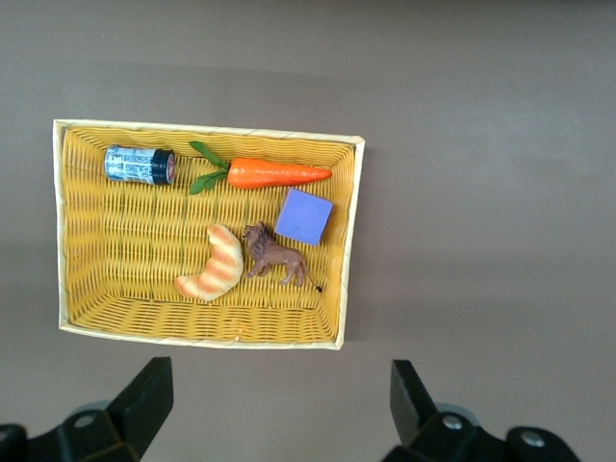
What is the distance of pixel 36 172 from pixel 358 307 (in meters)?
0.513

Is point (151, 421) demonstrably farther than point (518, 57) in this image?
No

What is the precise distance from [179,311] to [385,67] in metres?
0.464

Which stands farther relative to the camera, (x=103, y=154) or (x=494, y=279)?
(x=494, y=279)

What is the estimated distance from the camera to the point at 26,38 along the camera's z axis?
503 millimetres

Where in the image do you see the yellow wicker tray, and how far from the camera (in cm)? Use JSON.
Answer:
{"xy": [64, 232], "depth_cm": 48.5}

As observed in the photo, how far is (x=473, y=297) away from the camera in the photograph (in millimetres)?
587

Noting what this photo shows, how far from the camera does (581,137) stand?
55.7 cm

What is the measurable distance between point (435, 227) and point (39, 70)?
607 millimetres

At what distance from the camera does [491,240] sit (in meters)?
0.574

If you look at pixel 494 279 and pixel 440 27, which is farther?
pixel 494 279

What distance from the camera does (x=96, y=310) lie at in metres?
0.534

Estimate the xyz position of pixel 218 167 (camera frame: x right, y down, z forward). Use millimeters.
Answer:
(-130, -92, 529)

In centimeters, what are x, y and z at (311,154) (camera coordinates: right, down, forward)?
(0.1, -10.7, 51.0)

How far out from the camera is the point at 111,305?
54.6cm

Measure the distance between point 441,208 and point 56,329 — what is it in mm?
616

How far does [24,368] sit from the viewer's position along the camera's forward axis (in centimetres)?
57.1

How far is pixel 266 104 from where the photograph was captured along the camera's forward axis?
1.738 feet
